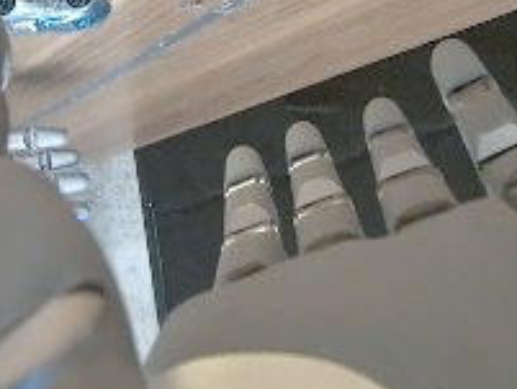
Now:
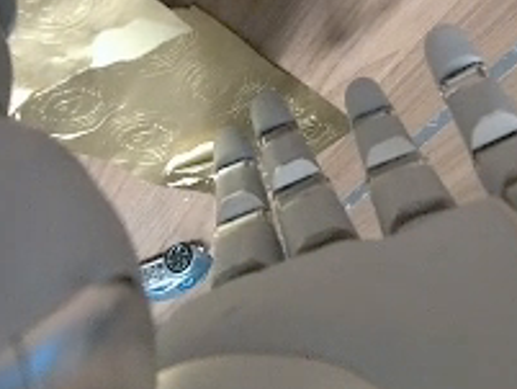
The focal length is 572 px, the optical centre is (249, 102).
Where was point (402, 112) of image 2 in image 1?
out of view
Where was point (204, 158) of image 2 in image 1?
out of view
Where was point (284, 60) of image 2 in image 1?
out of view
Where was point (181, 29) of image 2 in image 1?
out of view
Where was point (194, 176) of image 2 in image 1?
out of view
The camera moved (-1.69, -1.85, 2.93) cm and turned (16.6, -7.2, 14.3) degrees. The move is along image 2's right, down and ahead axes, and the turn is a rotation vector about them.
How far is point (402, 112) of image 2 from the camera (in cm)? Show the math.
In image 1: out of view, so can't triangulate
Estimated depth ~ 29.9 cm
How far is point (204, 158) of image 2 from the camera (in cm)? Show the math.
In image 1: out of view, so can't triangulate
Estimated depth ~ 25.8 cm
